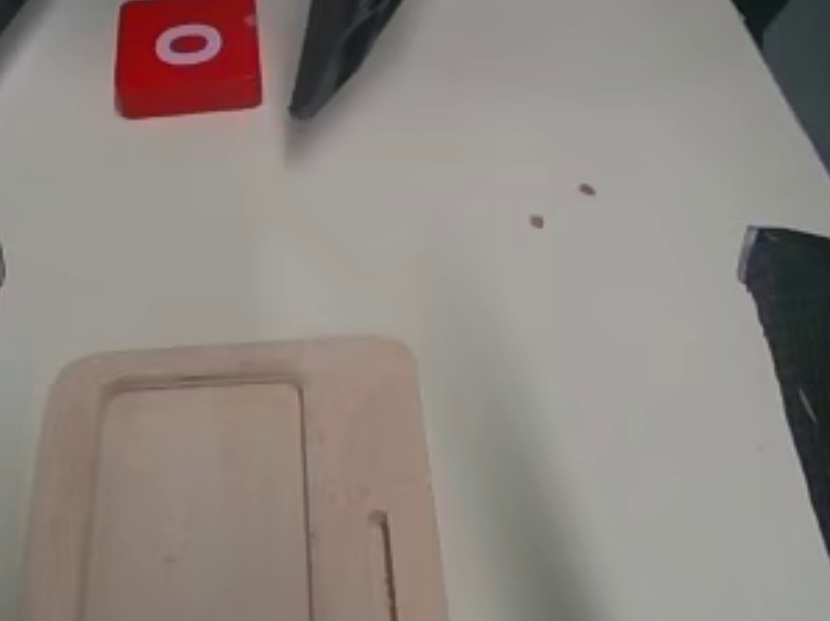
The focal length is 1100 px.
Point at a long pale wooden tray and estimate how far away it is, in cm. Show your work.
Pixel: (232, 544)
Edge pixels: (23, 584), (444, 584)
Size in pixels = 444 - 23 = 421 px
Physical size: about 6.1 cm
Distance = focal length * physical size / size in pixels = 1100 * 6.1 / 421 = 15.9 cm
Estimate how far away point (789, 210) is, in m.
0.203
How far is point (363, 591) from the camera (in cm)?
15.4
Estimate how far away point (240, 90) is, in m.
0.231
